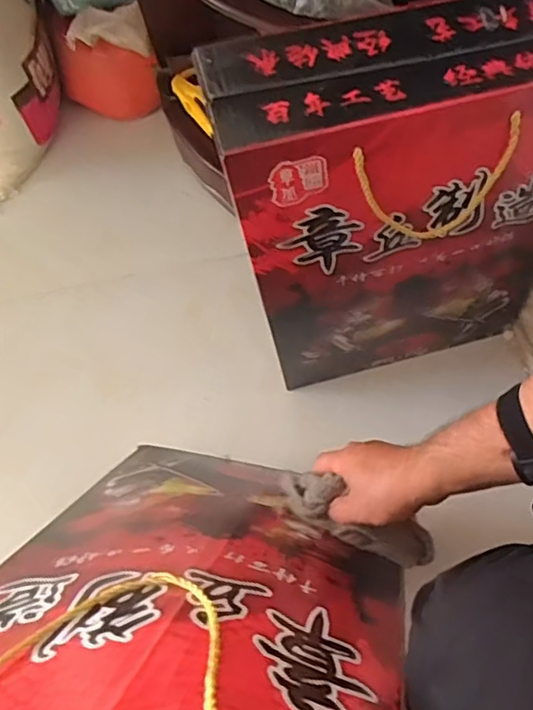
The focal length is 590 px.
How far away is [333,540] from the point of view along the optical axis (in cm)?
55.0

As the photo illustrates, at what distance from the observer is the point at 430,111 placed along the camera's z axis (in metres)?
0.437

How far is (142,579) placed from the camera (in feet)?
1.432

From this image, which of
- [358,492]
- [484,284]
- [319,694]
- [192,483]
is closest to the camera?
[319,694]

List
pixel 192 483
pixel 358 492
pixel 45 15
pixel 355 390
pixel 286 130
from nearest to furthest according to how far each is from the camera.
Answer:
pixel 286 130 < pixel 358 492 < pixel 192 483 < pixel 355 390 < pixel 45 15

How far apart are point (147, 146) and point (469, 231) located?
70.5 centimetres

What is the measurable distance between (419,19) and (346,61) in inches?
3.05

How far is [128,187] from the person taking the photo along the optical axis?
108.2cm

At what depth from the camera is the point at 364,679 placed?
0.385 metres

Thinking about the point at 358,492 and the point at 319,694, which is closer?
the point at 319,694

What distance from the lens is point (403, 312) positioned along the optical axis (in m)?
0.712

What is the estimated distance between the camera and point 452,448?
0.436 meters

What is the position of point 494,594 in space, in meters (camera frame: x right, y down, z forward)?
(0.125, 0.130, 0.309)

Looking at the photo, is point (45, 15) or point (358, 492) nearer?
point (358, 492)

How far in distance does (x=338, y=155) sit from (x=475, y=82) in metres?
0.126

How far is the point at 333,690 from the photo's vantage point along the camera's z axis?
365mm

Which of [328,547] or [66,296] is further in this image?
[66,296]

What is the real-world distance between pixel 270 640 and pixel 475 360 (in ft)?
1.964

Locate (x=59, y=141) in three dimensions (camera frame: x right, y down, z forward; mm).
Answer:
(-360, -384, 1112)

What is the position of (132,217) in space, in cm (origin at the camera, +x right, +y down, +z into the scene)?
(-22.4, -24.0, 106.2)

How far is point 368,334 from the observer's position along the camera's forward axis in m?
0.748

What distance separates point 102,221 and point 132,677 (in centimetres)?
86.4

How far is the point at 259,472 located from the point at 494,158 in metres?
0.429
